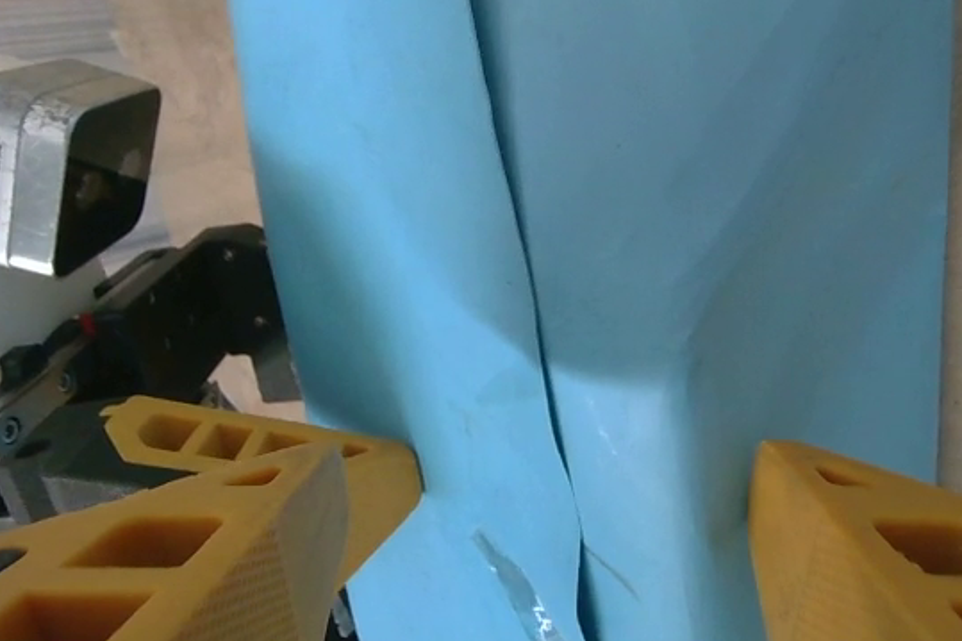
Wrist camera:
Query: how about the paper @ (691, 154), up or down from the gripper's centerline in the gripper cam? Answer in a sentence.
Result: To be aimed dead at the paper @ (691, 154), I should move in my camera view up.
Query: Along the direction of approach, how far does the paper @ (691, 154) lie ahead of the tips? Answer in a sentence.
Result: For the fingertips to be even with the paper @ (691, 154), the arm must advance 1.2 centimeters.
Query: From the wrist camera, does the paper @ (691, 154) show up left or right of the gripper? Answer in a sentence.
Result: In the photo, the paper @ (691, 154) is found to the right of the gripper.
